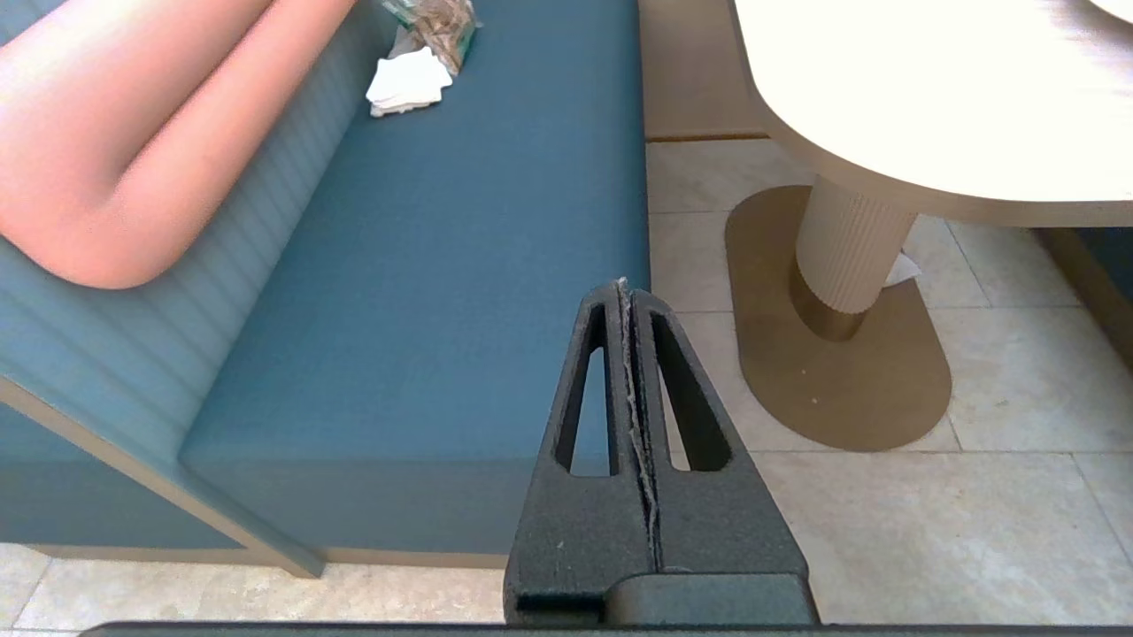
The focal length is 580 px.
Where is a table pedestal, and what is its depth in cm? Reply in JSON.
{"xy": [843, 364], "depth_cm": 106.3}
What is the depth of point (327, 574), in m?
0.91
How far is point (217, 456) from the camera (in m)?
0.58
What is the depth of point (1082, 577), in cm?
81.1
